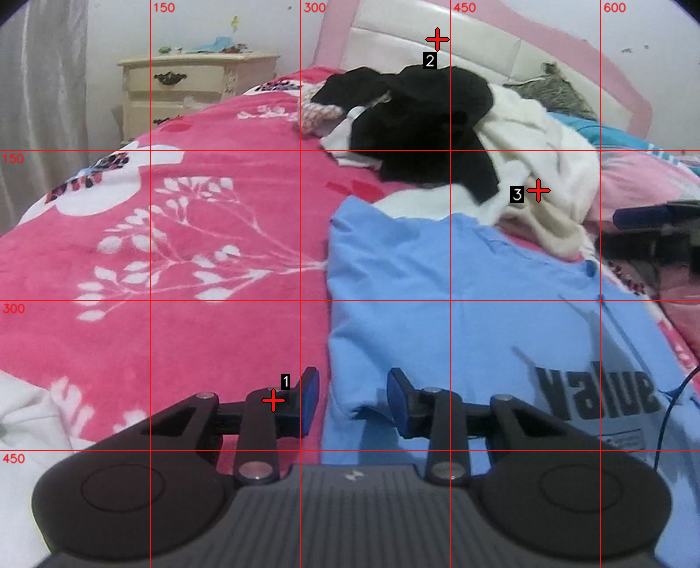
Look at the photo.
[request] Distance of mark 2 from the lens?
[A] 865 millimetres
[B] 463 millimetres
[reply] A
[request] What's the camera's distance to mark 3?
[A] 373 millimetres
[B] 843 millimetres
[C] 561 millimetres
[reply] A
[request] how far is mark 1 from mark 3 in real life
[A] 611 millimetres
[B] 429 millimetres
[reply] B
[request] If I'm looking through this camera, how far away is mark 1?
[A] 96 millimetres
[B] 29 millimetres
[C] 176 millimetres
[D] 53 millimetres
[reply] A
